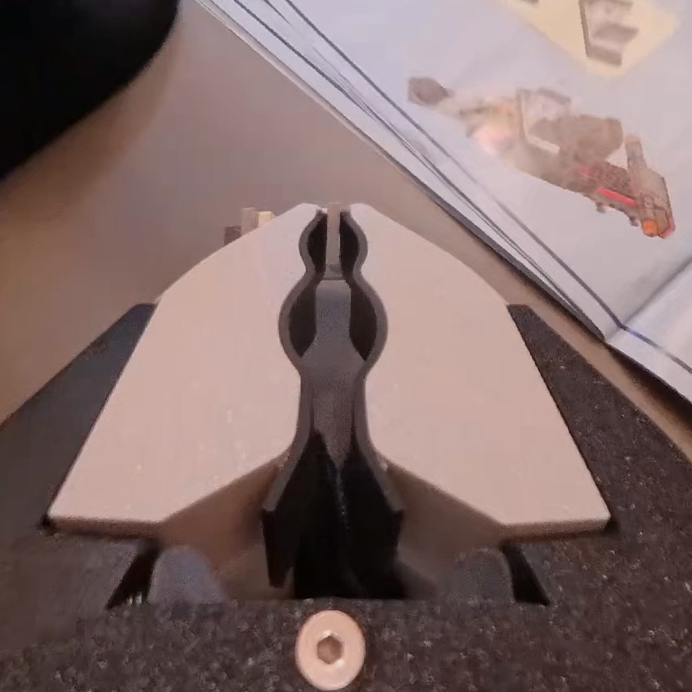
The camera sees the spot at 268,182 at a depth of 0.183 meters.
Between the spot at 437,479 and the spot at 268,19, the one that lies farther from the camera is the spot at 268,19.
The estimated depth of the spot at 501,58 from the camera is 0.182 meters.
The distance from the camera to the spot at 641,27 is 0.178 meters.
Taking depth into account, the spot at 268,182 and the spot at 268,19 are 0.068 meters apart.
